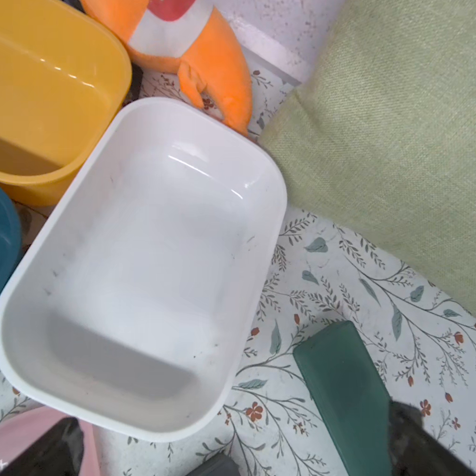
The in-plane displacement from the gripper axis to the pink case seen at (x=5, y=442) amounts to 6.3 inches to the left and 4.6 inches down.
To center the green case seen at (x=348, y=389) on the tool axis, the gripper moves 4.3 inches to the right and 6.4 inches down.
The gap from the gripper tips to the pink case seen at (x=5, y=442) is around 8.4 inches.
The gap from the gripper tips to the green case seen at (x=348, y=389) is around 10.0 inches.
